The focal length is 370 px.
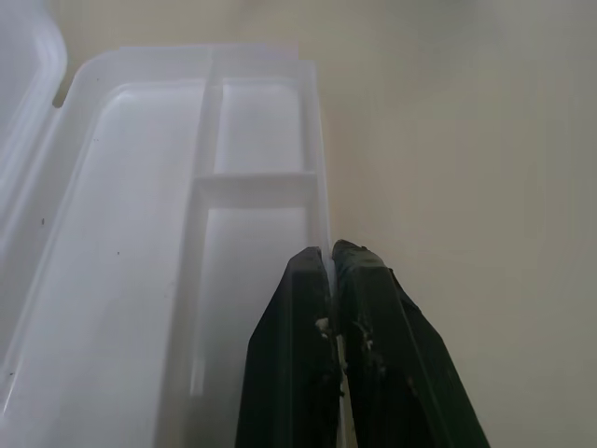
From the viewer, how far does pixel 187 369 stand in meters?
0.094

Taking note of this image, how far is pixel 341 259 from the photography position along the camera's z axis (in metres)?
0.083

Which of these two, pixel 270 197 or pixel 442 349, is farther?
pixel 270 197

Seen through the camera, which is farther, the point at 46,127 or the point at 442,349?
the point at 46,127

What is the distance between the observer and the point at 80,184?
125mm

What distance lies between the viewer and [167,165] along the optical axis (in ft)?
0.424

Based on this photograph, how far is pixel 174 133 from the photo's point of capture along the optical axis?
0.136 metres

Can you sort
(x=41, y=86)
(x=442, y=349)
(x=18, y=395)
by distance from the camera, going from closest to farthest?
(x=442, y=349)
(x=18, y=395)
(x=41, y=86)

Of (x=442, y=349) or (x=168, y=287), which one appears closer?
(x=442, y=349)

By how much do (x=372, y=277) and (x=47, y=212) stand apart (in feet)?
0.341

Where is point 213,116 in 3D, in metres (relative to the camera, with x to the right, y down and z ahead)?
(-0.032, -0.042, 0.139)

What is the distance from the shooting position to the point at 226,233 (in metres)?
0.115

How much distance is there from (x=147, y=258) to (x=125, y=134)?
2.10 inches

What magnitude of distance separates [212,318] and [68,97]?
9.8cm

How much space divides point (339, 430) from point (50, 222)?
106 millimetres

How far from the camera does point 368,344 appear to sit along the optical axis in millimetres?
62

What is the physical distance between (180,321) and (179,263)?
0.058ft

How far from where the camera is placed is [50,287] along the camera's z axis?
106 mm

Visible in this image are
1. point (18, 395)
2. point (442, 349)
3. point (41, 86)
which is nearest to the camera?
point (442, 349)

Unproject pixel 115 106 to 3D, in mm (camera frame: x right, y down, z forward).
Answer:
(-71, -46, 142)

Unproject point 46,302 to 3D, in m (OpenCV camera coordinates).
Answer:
(-0.072, 0.022, 0.104)

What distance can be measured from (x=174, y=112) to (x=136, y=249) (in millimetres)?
58

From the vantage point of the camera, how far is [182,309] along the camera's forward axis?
0.334ft
